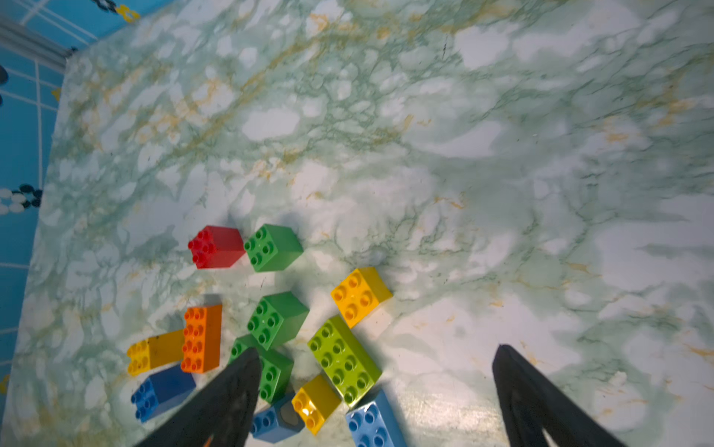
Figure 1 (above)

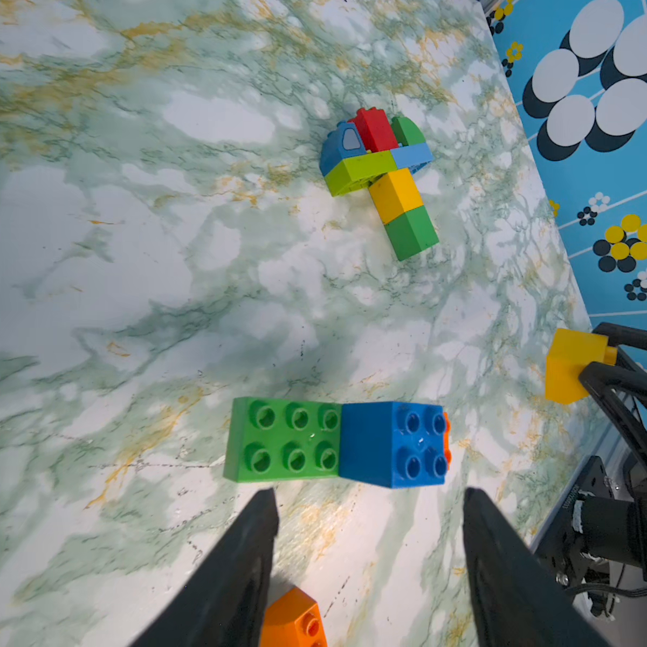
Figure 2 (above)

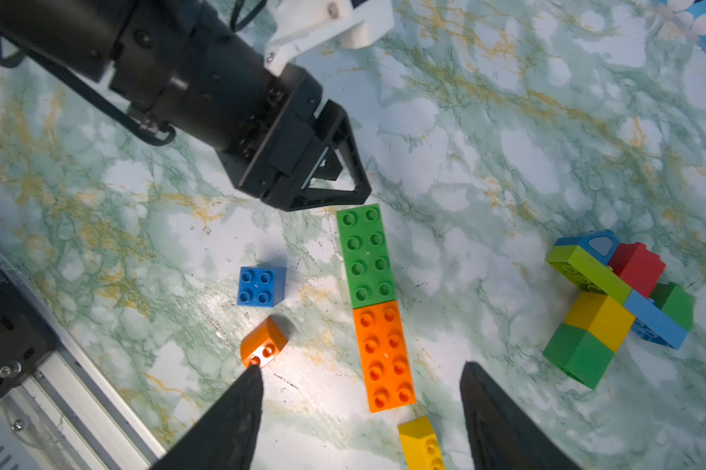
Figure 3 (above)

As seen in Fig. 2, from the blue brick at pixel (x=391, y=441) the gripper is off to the left.
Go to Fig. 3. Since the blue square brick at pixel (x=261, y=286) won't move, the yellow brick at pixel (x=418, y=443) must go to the left in the image to meet it.
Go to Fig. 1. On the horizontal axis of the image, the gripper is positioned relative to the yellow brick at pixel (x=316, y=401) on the right.
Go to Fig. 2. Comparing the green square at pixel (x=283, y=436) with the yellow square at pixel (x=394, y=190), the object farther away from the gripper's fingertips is the yellow square.
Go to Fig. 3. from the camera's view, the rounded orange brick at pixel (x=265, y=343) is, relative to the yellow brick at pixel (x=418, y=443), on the left.
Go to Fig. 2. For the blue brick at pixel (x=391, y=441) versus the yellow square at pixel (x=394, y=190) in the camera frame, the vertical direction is down.
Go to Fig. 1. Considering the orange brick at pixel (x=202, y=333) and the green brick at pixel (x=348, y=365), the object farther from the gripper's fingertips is the orange brick.
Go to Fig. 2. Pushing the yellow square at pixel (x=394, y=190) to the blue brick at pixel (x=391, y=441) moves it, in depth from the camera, closer
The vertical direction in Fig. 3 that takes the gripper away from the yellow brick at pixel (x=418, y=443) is up.
